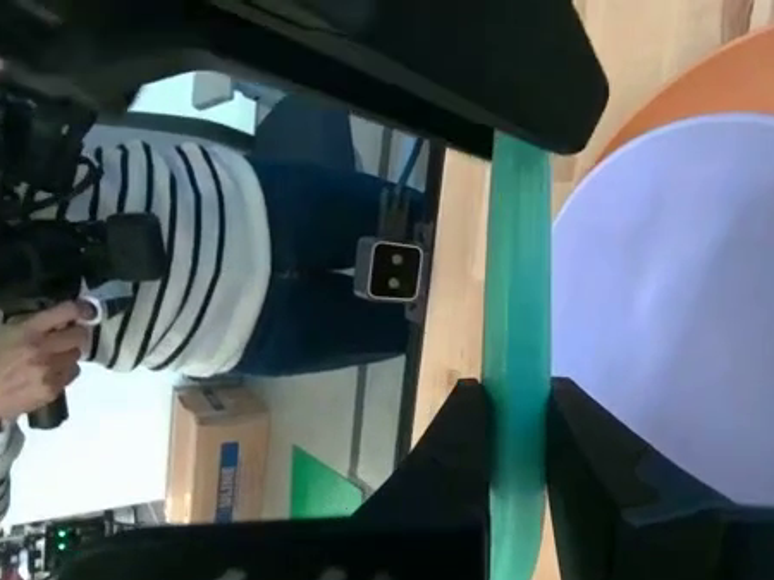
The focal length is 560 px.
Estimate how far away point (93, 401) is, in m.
2.955
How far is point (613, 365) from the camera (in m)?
0.251
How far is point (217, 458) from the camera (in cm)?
288.5
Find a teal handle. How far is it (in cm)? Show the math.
Location: (520, 221)
Edges: (482, 375), (549, 376)
Apparent size = sqrt((549 - 482)^2 + (376 - 375)^2) = 67 px
Real size: about 1.2 cm
Depth = focal length * real size / apparent size = 560 * 1.2 / 67 = 10.0 cm
